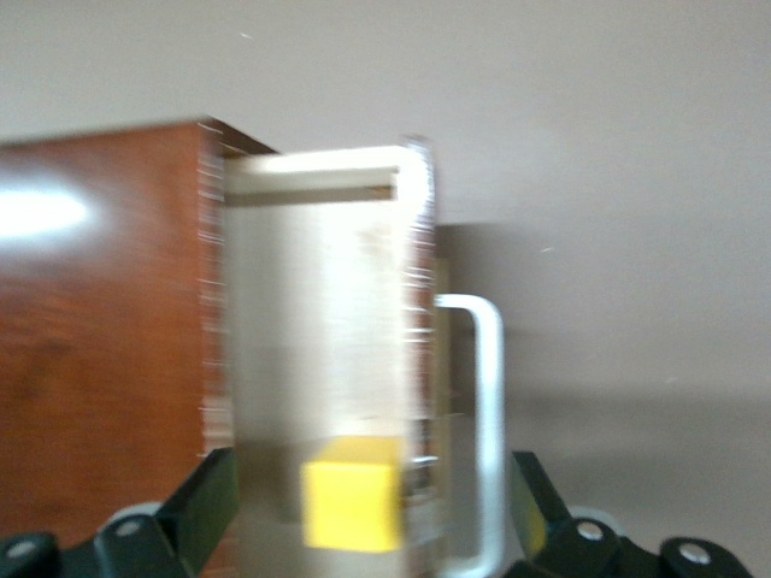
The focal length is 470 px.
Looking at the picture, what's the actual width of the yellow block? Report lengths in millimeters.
Maybe 50 mm.

